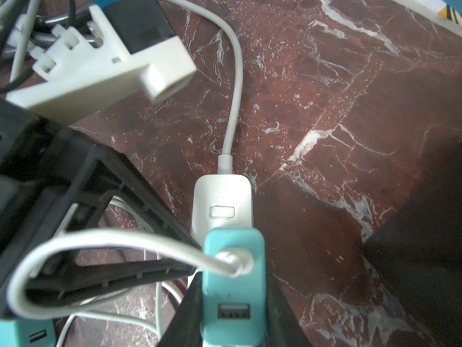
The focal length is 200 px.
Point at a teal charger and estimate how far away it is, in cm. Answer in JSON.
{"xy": [233, 302], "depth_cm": 7.5}
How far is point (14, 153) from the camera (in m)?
0.062
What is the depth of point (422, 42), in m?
0.173
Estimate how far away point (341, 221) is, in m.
0.143
